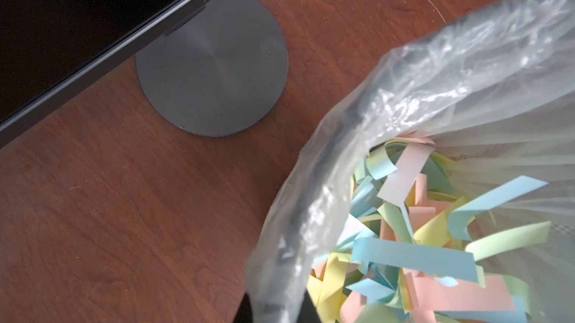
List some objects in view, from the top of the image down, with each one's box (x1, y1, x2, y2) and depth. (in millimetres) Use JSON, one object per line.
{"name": "colored paper strip", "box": [448, 176, 547, 240], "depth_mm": 187}
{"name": "colored paper strip", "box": [378, 202, 413, 243], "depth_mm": 191}
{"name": "colored paper strip", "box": [465, 221, 551, 261], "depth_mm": 170}
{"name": "colored paper strip", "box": [352, 238, 478, 282], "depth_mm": 155}
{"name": "colored paper strip", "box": [408, 275, 516, 311], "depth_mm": 163}
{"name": "colored paper strip", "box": [346, 278, 395, 303], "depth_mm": 188}

